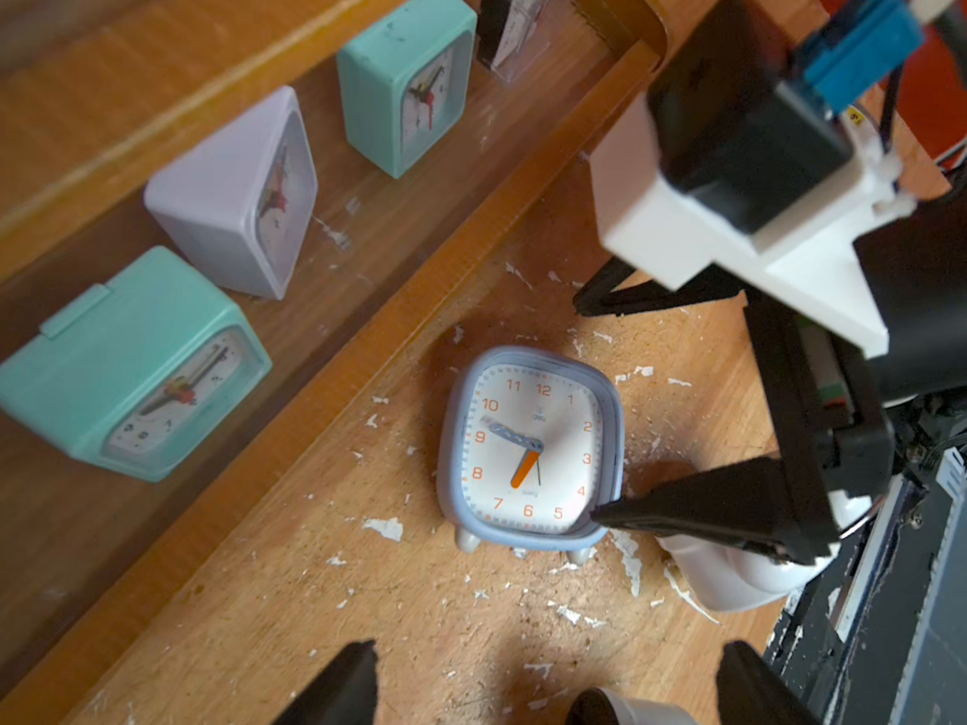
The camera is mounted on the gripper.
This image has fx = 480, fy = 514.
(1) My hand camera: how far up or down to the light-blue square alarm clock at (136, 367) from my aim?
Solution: Target offset 3 centimetres up.
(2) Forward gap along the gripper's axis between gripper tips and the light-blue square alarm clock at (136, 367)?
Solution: Around 7 centimetres to go.
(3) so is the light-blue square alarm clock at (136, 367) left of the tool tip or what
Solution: yes
